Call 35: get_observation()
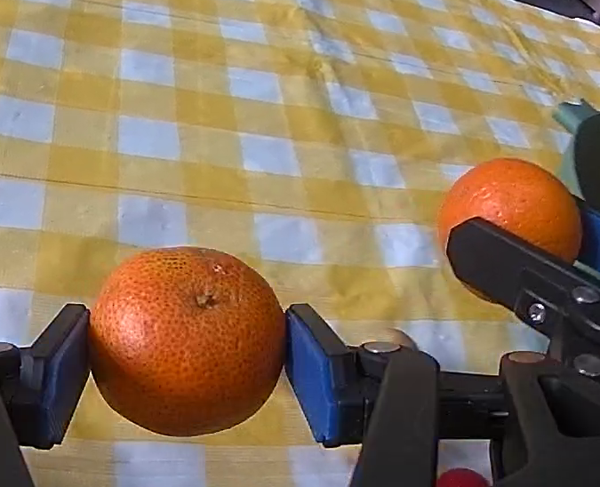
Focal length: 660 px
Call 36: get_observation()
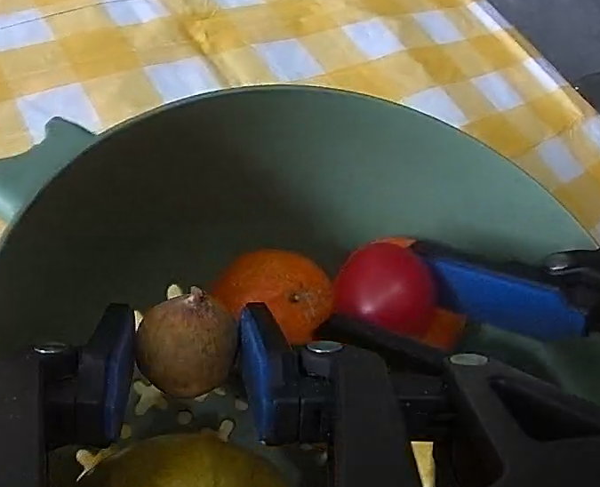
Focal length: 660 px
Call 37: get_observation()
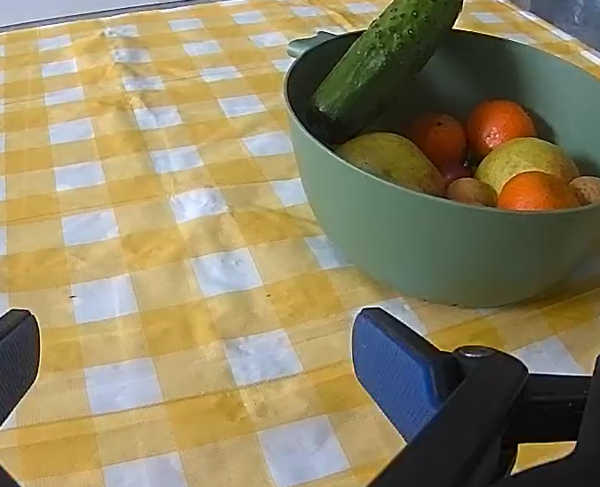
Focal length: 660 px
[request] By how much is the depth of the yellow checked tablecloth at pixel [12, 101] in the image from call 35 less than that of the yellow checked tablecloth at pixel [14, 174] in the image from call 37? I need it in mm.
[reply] 97 mm
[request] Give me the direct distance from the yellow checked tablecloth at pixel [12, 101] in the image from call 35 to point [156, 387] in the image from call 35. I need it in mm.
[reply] ~223 mm
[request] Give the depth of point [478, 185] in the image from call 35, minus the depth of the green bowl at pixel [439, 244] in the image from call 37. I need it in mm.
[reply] -86 mm
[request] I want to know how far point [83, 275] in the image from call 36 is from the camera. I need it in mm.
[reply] ~168 mm
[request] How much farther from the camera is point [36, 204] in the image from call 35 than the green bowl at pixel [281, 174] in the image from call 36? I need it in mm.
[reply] 52 mm
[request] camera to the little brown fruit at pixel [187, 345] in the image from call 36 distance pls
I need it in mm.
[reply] ~133 mm
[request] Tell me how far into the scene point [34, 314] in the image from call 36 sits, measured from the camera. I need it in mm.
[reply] ~147 mm
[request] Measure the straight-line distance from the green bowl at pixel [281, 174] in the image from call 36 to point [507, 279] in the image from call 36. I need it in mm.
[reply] ~81 mm
